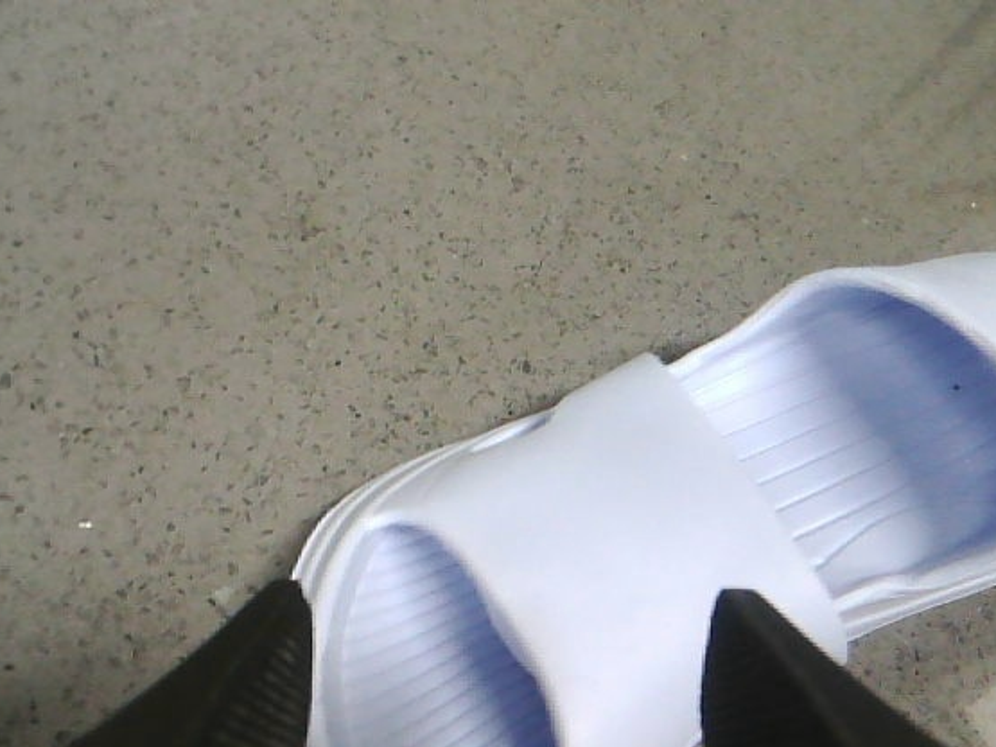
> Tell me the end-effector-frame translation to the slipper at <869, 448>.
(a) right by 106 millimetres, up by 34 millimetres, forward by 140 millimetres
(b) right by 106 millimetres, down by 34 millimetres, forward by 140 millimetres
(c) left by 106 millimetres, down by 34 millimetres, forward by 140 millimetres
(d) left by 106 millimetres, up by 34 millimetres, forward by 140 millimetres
b
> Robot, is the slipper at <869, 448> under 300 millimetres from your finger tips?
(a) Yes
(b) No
a
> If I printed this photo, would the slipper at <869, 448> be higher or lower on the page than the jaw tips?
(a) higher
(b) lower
a
